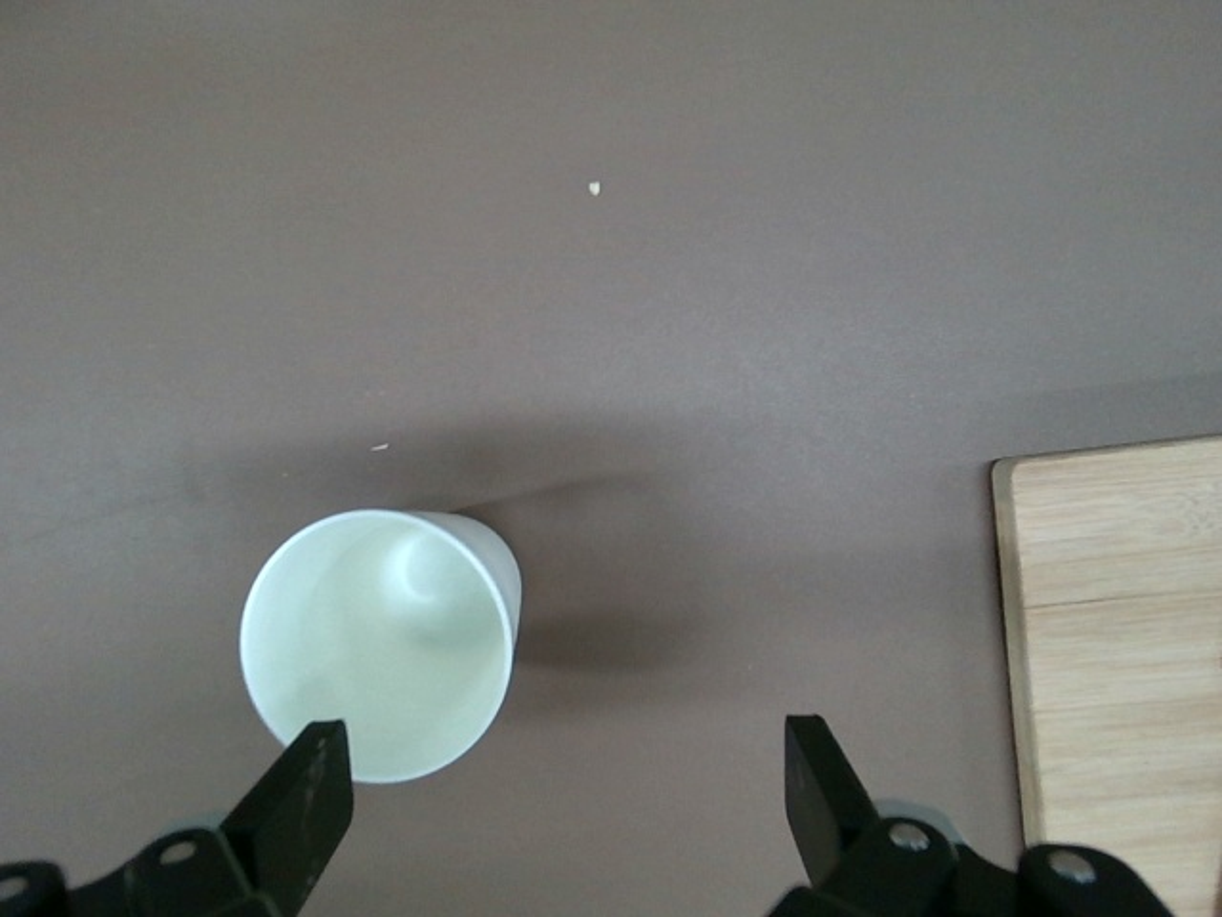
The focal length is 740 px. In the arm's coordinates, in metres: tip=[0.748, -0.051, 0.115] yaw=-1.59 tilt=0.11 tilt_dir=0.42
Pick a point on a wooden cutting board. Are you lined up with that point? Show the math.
Wooden cutting board: at (1110, 533)
Going straight down, the gripper lands at: (599, 611)
Gap right in the picture ≈ 0.183 m
Gap up in the picture ≈ 0.030 m
Picture right, in the arm's axes = (cos(yaw), sin(yaw)) = (cos(-1.59), sin(-1.59)) = (-0.019, -1.000)
Picture up, in the arm's axes = (-sin(yaw), cos(yaw)) = (1.000, -0.019)
Move = gap right × picture right + gap up × picture up = 0.183 × (-0.019, -1.000) + 0.030 × (1.000, -0.019) = (0.027, -0.184) m
Target = tip + move = (0.748, -0.051) + (0.027, -0.184) = (0.775, -0.235) m
Length of the move = √(0.027² + (-0.184)²) = 0.186 m
Lined up (within 0.02 m)? 0.186 ≥ 0.02, so no
